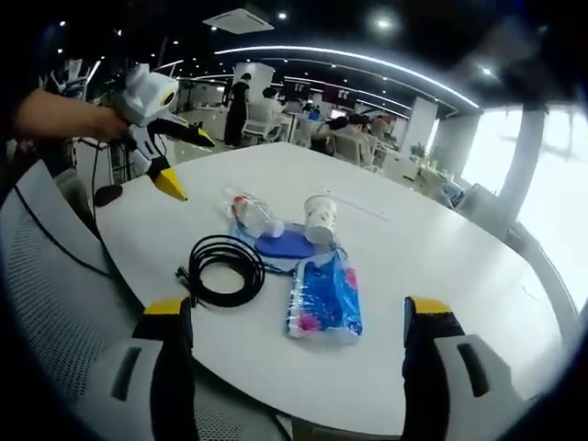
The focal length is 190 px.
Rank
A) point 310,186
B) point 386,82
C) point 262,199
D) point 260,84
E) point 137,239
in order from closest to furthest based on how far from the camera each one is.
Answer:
point 137,239 < point 262,199 < point 310,186 < point 386,82 < point 260,84

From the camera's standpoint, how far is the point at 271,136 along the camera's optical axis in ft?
9.68

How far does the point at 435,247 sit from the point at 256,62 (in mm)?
6428

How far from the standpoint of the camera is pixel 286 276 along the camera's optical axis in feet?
1.00

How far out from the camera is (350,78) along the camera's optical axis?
436.4cm

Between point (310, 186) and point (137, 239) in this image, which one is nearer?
point (137, 239)

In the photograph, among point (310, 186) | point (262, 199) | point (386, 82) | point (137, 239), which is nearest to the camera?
point (137, 239)

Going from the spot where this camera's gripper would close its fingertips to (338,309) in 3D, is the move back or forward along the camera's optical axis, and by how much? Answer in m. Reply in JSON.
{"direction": "forward", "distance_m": 0.093}

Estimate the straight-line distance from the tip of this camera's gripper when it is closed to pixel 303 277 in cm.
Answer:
16.7

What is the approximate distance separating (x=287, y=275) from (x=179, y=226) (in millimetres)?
235

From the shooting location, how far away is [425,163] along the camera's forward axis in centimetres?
276.2

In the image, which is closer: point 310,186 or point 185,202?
point 185,202

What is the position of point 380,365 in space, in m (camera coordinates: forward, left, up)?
(0.187, -0.113, -0.201)

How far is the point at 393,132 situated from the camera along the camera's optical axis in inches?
183.35

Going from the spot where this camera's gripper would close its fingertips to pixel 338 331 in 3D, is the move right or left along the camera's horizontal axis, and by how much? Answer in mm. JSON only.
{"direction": "right", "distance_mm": 38}

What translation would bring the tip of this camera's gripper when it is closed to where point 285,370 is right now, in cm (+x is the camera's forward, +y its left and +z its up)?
(4.4, 2.5, -12.3)

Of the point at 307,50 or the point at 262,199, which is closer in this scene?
the point at 262,199

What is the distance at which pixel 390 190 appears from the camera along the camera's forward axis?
0.87 meters

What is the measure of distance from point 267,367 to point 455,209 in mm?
2371

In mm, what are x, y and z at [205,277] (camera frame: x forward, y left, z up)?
(261, 139, -93)

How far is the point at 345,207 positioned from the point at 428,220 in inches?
15.81

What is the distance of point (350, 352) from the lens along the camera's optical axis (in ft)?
0.67

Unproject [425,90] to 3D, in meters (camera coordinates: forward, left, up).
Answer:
(3.488, -3.435, 3.368)

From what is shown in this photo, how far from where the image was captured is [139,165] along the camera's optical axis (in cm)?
17.5

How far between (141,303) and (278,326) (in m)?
0.20

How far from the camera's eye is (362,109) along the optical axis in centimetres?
471.3

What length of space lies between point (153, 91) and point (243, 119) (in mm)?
3571
